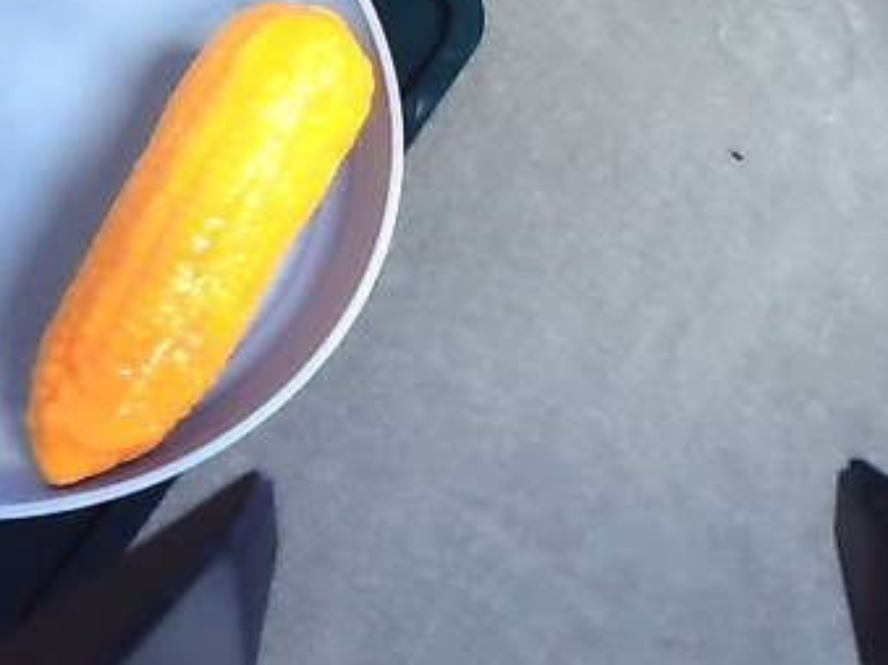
To fit around the corn, the fingers should spread 4.3 cm.
The estimated depth of the corn from the camera is 29.2 cm.
The physical length of the corn comes to roughly 13.8 cm.
